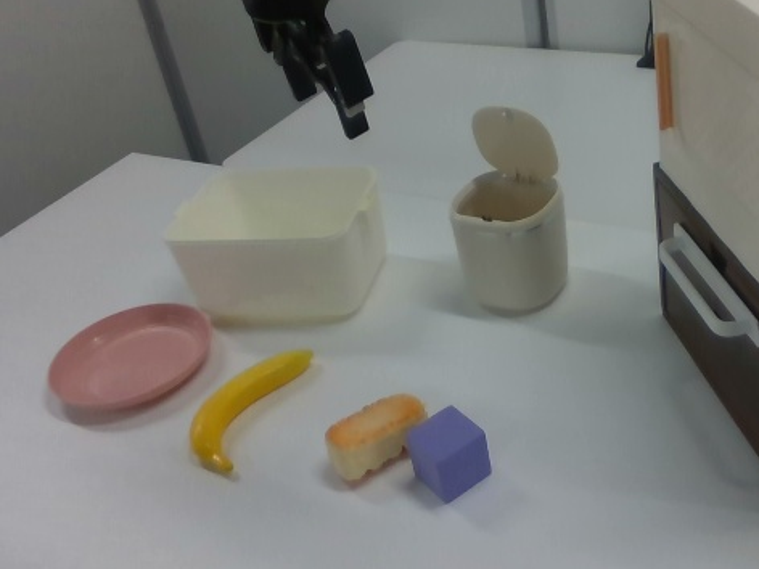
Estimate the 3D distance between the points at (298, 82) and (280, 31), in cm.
8.1
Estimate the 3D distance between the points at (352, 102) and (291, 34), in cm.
8.1
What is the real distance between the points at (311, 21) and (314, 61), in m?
0.041
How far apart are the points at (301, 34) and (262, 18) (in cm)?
3.4
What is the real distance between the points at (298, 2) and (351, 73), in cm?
6.8
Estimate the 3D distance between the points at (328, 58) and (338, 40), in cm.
1.6
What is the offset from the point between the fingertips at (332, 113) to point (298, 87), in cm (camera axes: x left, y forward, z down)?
3.4, 1.6, -2.6
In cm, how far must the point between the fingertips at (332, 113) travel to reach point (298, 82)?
4.7
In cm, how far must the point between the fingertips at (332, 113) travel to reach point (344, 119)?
5.4
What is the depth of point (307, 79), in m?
0.908
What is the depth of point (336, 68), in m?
0.786
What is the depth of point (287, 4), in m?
0.773
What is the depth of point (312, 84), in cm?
91.4
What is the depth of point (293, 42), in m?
0.810
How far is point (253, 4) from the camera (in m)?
0.778
